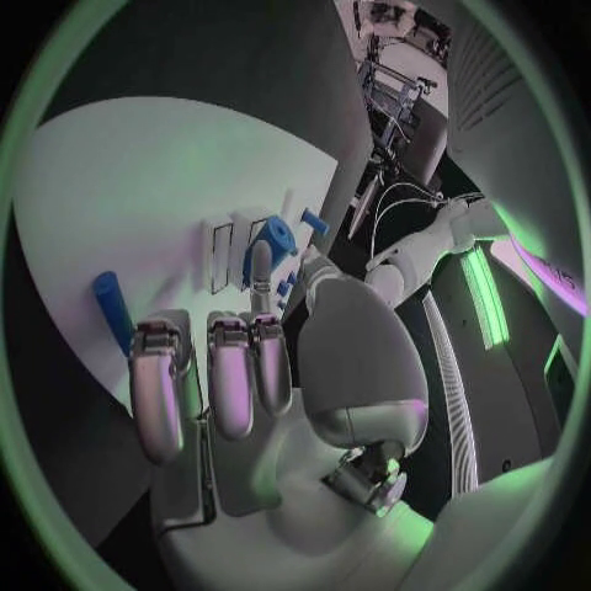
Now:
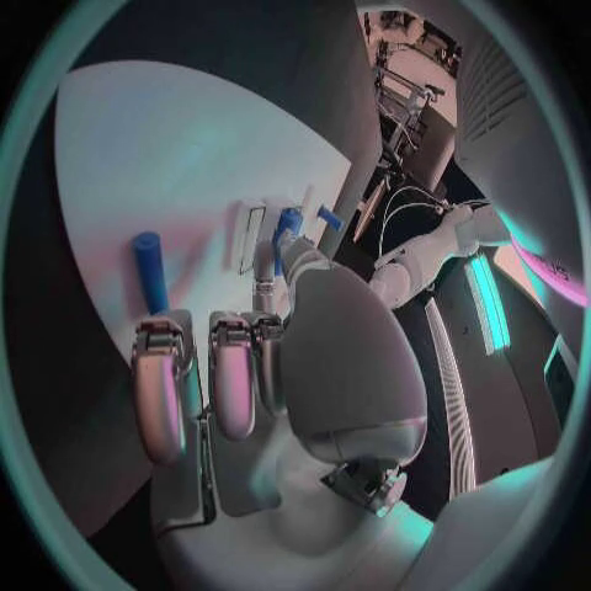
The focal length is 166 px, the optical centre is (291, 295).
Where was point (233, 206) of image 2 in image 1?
[197, 227]
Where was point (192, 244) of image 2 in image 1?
[157, 272]
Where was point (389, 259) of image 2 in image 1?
[381, 260]
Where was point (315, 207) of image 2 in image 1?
[298, 212]
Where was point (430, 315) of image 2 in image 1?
[428, 309]
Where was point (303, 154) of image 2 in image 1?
[277, 159]
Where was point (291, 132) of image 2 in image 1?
[259, 137]
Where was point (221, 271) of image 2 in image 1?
[192, 292]
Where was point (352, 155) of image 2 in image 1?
[339, 154]
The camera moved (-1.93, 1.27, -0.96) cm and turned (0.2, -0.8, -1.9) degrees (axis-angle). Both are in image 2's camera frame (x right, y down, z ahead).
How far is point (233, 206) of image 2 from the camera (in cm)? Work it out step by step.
In image 1: (197, 227)
Lens distortion: too large to triangulate
Depth by eye ≈ 11.1 cm
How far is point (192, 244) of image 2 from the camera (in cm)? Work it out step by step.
In image 1: (157, 272)
Lens distortion: too large to triangulate
Depth by eye ≈ 9.8 cm
